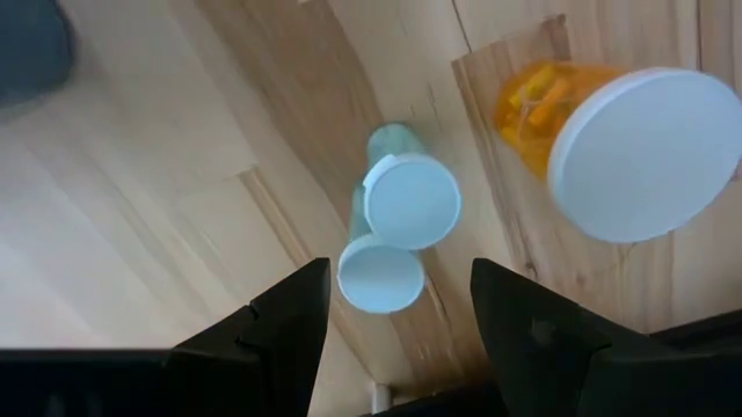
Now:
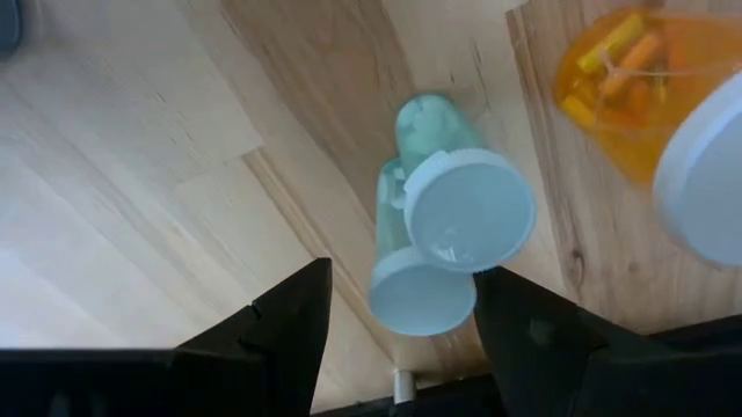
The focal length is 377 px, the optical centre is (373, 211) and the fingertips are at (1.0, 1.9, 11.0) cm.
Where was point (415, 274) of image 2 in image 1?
[374, 253]
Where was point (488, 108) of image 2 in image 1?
[443, 136]
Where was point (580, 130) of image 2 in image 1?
[516, 153]
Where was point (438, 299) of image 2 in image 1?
[394, 276]
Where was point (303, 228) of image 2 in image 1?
[289, 240]
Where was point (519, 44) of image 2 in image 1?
[464, 86]
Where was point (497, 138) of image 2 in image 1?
[452, 161]
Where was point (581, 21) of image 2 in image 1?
[510, 70]
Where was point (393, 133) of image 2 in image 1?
[366, 156]
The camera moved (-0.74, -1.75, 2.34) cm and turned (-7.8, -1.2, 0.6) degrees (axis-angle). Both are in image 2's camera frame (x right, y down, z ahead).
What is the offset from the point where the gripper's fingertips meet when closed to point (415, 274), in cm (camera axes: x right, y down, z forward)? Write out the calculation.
Match in image 1: (374, 253)
Lens distortion: small
Without the rotation = (374, 253) rotated by (7.8, 1.2, -0.6) degrees = (382, 201)
Parallax in y = 201 − 274 = -73 px
Pixels from centre = 201 − 211 = -10 px
Depth = (focal length × move down − pixels from centre × move ahead) ÷ parallax = (377 × (-1.75) − (-10) × 2.34) ÷ (-73) = (-659.75 − (-23.4)) ÷ (-73) = -636.35 ÷ (-73) = 8.7 cm
Right of the camera = (x − centre x) × depth ÷ focal length = (415 − 373) × 8.7 ÷ 377 = 1.0 cm
Down from the camera = (y − centre y) × depth ÷ focal length = (274 − 211) × 8.7 ÷ 377 = 1.5 cm
From the fingertips = (right, down, depth) − fingertips = (1.0, 1.5, 8.7) − (1.0, 1.9, 11.0) = (0.0, -0.4, -2.3) cm
Would the fingertips close on that exact spot? maybe
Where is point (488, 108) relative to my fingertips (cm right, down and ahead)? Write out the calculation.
Match in image 1: (443, 136)
Lens distortion: small
Without the rotation = (443, 136) rotated by (7.8, 1.2, -0.6) degrees = (453, 80)
Parallax in x = 453 − 488 = -35 px
Pixels from centre = 453 − 373 = 80 px
Depth = (focal length × move right − pixels from centre × move ahead) ÷ parallax = (377 × (-0.74) − 80 × 2.34) ÷ (-35) = (-278.98 − 187.2) ÷ (-35) = -466.18 ÷ (-35) = 13.3 cm
Right of the camera = (x − centre x) × depth ÷ focal length = (488 − 373) × 13.3 ÷ 377 = 4.1 cm
Down from the camera = (y − centre y) × depth ÷ focal length = (108 − 211) × 13.3 ÷ 377 = -3.6 cm
From the fingertips = (right, down, depth) − fingertips = (4.1, -3.6, 13.3) − (1.0, 1.9, 11.0) = (3.1, -5.5, 2.3) cm
Would the fingertips close on that exact spot? no
